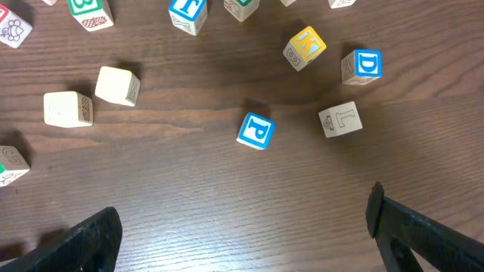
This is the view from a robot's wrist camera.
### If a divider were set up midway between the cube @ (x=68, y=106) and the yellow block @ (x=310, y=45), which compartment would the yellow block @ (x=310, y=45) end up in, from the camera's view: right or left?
right

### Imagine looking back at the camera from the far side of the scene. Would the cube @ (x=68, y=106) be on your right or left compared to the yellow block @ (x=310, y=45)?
right

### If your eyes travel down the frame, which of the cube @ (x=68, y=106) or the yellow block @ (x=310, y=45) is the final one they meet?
the cube

